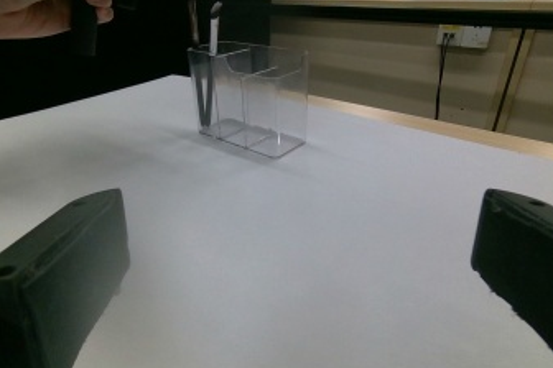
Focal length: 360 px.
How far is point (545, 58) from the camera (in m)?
1.169
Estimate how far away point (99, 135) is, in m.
0.446
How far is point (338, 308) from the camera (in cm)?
20.7
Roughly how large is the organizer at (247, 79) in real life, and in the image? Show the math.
Actual size ≈ 12.1 cm
Edge pixels: (247, 45), (247, 148)
Size in the image = 148 - 45 = 103 px
